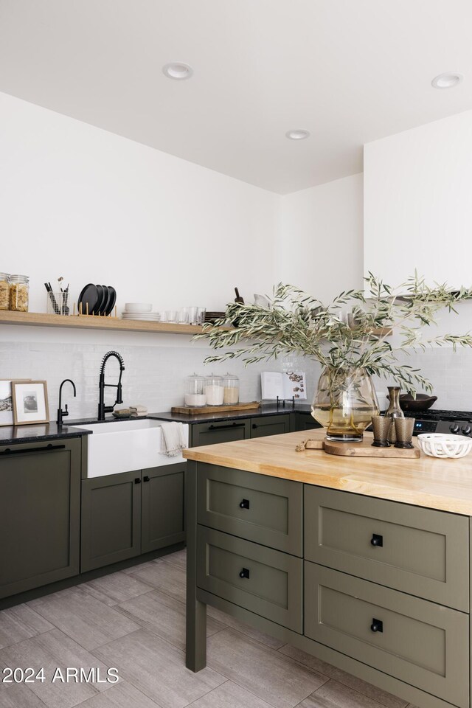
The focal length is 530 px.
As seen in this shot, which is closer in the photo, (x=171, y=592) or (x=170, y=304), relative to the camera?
(x=171, y=592)

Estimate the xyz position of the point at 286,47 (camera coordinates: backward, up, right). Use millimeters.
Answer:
(-3131, 1821, 300)

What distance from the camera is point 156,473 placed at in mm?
3799

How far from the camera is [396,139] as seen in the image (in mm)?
4316

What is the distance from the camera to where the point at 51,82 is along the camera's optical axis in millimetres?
3508

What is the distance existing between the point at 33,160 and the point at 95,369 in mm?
1594

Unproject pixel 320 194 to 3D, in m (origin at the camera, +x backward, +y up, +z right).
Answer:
(-5.57, 1.69, 0.89)

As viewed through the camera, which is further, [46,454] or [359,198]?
[359,198]

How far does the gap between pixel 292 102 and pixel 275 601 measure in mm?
3280

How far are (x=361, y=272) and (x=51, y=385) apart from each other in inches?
123

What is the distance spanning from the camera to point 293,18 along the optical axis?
288 cm

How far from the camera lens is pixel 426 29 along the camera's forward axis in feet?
9.69

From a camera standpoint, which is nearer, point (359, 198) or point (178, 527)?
point (178, 527)

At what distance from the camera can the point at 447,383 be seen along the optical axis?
4.56 m

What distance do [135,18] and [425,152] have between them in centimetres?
243

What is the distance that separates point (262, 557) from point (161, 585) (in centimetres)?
158

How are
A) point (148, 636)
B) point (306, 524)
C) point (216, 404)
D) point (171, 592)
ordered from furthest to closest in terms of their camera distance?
point (216, 404)
point (171, 592)
point (148, 636)
point (306, 524)

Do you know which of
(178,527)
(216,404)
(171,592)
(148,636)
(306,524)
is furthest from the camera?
(216,404)

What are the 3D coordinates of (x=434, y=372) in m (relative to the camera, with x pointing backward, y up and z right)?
(-4.66, -0.16, 1.75)

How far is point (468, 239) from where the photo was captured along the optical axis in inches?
155

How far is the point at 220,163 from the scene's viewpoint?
4.96m

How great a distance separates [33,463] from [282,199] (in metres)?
4.05

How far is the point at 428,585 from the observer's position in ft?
5.30
